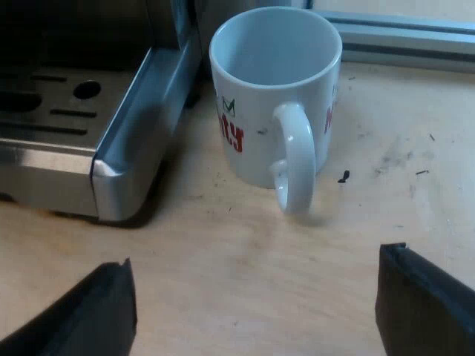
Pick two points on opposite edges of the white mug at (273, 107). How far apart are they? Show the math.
Real span ≈ 7.6 cm
Opposite edges: (217, 100), (332, 115)
Span in the image = √((332 − 217)² + (115 − 100)²) = 116 px
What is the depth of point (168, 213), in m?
0.32
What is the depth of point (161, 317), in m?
0.28
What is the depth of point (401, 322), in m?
0.10
